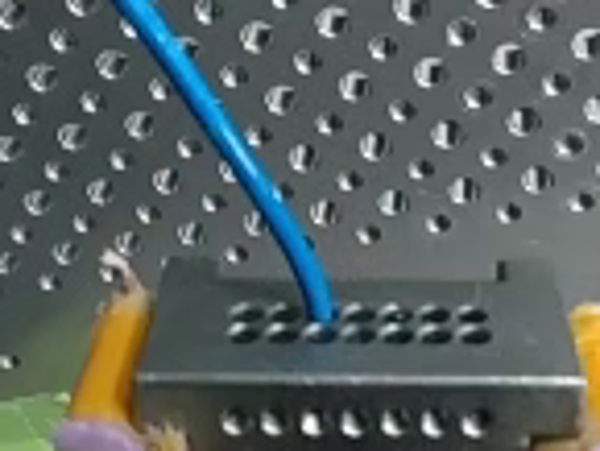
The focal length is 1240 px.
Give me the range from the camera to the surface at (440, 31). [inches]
12.0 in

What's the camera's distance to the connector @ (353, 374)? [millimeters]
122 mm

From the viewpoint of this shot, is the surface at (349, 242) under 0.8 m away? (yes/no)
Yes

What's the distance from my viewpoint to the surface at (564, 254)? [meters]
0.350 m

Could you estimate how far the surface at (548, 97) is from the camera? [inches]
12.4 in

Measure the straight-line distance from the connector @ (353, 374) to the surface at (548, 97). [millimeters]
207 mm

